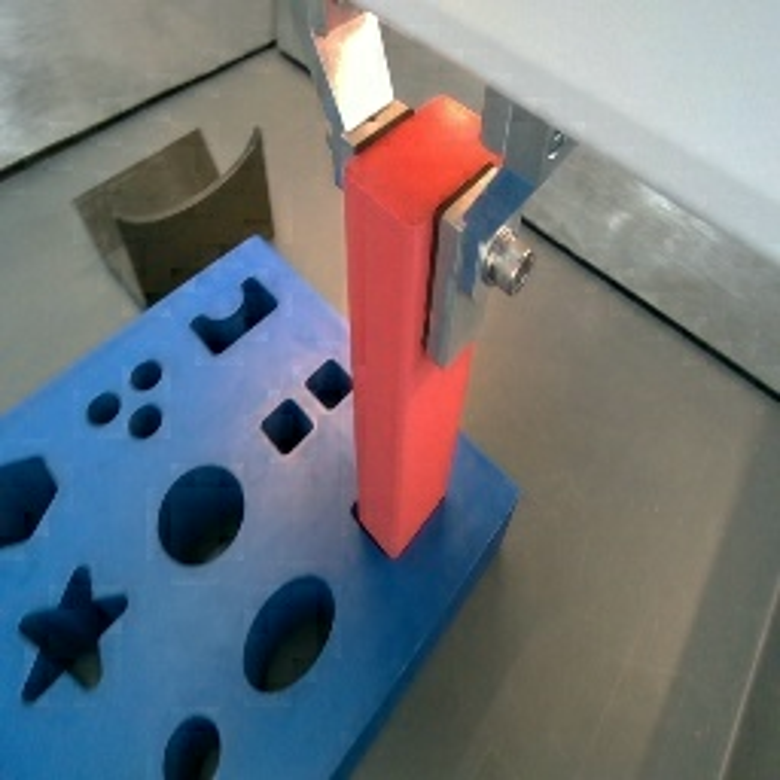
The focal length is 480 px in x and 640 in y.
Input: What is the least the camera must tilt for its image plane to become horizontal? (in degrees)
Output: 39 deg
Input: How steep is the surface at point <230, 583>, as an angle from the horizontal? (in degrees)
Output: 1 deg
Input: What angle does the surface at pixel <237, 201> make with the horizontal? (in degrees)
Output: 89 deg
